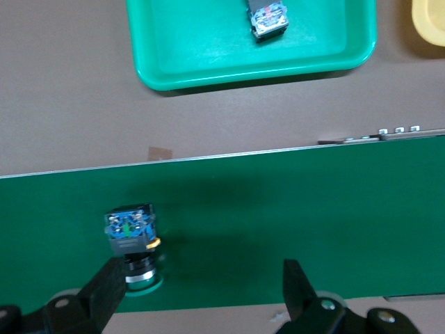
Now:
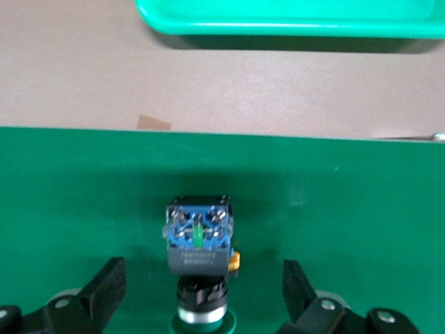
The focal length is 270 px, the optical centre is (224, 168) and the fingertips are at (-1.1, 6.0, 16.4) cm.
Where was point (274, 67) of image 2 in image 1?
[240, 100]
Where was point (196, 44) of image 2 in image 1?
[183, 92]
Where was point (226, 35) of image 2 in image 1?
[202, 86]
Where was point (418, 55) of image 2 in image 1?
[341, 77]
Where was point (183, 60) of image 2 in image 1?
[176, 104]
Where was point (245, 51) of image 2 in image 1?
[218, 92]
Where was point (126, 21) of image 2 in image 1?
[131, 82]
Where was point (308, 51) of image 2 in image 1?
[263, 85]
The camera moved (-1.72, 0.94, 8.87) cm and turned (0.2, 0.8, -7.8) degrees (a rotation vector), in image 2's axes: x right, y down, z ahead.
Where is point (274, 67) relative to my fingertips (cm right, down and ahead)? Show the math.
Same point in image 1: (240, 100)
Lens distortion: small
With the camera's turn undone = (240, 100) rotated by (-0.2, -0.8, 7.8) degrees = (245, 104)
Disparity in y = 104 - 67 = 37 px
Pixels from centre = 104 - 168 = -64 px
Depth = (focal length · move down - pixels from centre · move ahead) / disparity = (270 · 0.94 - (-64) · 8.87) / 37 = (253.8 - (-567.68)) / 37 = 821.48 / 37 = 22.2 cm
Right of the camera = (x - centre x) · depth / focal length = (274 - 224) · 22.2 / 270 = 4.1 cm
Down from the camera = (y - centre y) · depth / focal length = (67 - 168) · 22.2 / 270 = -8.3 cm
Offset = (right, down, depth) - fingertips = (4.1, -8.3, 22.2) - (-1.1, 6.0, 16.4) = (5.2, -14.3, 5.8) cm
Would the fingertips close on that exact spot? no
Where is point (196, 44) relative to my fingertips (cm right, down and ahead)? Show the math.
Same point in image 1: (183, 92)
Lens distortion: small
With the camera's turn undone = (183, 92) rotated by (-0.2, -0.8, 7.8) degrees = (190, 88)
Disparity in y = 88 - 44 = 44 px
Pixels from centre = 88 - 168 = -80 px
Depth = (focal length · move down - pixels from centre · move ahead) / disparity = (270 · 0.94 - (-80) · 8.87) / 44 = (253.8 - (-709.6)) / 44 = 963.4 / 44 = 21.9 cm
Right of the camera = (x - centre x) · depth / focal length = (196 - 224) · 21.9 / 270 = -2.3 cm
Down from the camera = (y - centre y) · depth / focal length = (44 - 168) · 21.9 / 270 = -10.1 cm
Offset = (right, down, depth) - fingertips = (-2.3, -10.1, 21.9) - (-1.1, 6.0, 16.4) = (-1.2, -16.1, 5.5) cm
Would the fingertips close on that exact spot? no
